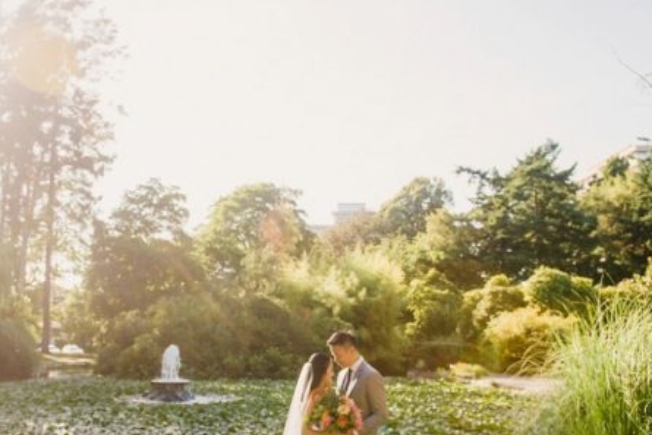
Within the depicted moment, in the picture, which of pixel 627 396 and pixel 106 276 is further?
pixel 106 276

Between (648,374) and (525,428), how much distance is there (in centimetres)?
123

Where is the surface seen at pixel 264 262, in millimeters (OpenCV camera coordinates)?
(-2793, 2045, 31038)

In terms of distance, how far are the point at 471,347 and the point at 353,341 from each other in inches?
928

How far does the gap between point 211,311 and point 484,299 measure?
1071cm

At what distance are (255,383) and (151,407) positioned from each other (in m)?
7.25

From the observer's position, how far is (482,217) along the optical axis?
42.4 meters

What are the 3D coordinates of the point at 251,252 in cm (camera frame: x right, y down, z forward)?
(-343, 160, 3139)

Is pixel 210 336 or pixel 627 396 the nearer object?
pixel 627 396

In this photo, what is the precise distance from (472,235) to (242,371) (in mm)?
21114

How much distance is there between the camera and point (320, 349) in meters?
26.4

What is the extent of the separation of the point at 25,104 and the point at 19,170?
3.37 metres

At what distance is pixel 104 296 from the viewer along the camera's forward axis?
3132 cm

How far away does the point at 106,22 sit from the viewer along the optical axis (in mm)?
38194

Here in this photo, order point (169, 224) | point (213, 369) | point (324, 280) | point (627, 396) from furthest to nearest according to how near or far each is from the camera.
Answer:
point (169, 224), point (324, 280), point (213, 369), point (627, 396)

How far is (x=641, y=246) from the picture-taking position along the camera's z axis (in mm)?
39688

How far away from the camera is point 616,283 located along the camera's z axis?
38676 mm

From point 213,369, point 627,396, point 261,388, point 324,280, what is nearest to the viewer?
point 627,396

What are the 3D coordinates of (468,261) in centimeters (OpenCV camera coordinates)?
(810, 253, 4043)

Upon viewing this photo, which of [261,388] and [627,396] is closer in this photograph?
[627,396]

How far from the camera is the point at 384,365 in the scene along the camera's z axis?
27417 millimetres

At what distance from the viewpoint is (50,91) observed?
35386mm

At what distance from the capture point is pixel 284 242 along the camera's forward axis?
166ft
